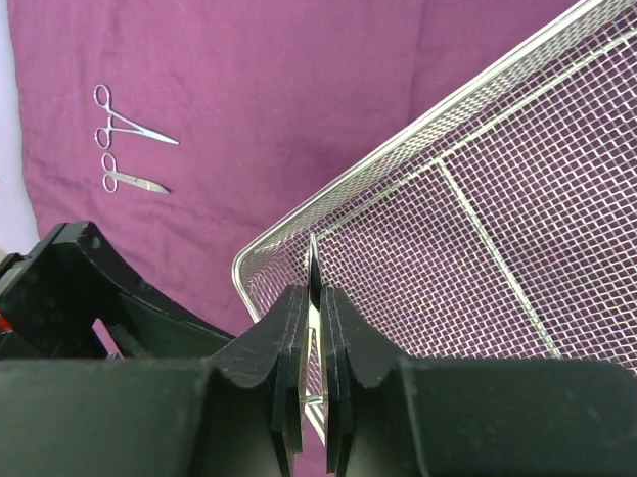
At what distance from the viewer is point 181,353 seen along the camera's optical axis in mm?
217

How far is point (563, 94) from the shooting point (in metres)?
0.246

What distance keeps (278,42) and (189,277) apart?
27.9 cm

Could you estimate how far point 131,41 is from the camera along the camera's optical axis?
442mm

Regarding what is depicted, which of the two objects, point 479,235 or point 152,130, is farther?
point 152,130

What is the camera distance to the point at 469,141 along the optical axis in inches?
10.99

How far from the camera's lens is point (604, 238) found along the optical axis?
0.250 metres

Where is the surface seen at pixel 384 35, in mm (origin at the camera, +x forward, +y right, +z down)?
(295, 49, -150)

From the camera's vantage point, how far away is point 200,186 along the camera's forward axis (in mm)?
432

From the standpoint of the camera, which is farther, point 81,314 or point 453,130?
point 453,130

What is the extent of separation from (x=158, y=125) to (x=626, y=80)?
418 millimetres

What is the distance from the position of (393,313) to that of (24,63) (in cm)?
62.8

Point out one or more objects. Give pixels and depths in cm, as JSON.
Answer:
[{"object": "tray", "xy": [482, 199], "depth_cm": 28.3}, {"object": "cloth", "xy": [245, 88], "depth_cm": 37.3}, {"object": "thin silver instrument", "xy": [313, 263], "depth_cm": 15.0}]

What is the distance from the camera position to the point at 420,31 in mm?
282

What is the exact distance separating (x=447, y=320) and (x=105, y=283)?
0.797ft

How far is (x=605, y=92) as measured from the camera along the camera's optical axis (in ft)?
0.766

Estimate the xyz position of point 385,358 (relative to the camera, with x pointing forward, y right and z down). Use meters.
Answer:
(0.079, 0.013, 0.023)

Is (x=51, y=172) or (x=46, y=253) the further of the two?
(x=51, y=172)
